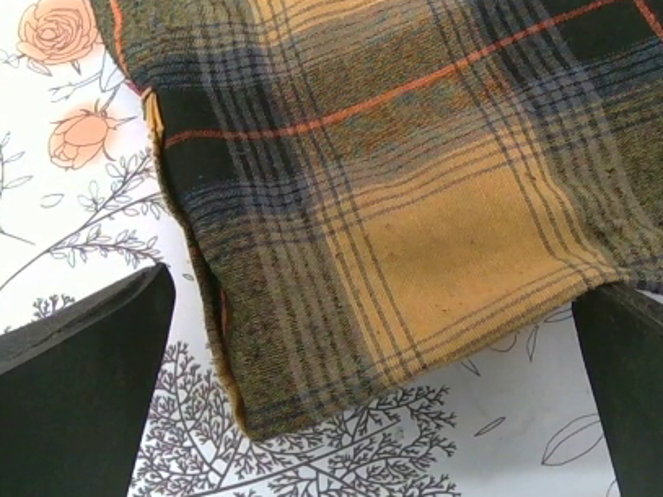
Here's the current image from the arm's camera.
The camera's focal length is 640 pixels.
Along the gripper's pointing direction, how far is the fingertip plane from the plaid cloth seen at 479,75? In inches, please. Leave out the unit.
1.9
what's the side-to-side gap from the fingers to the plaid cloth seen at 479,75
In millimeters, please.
27 to the right
